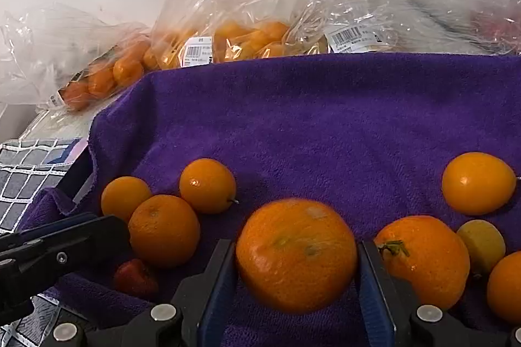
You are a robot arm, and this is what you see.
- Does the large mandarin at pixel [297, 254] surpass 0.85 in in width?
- Yes.
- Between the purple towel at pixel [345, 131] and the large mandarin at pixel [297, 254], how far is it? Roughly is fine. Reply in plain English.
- Roughly 5 in.
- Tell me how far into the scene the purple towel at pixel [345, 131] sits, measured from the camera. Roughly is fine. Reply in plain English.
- 9 in.
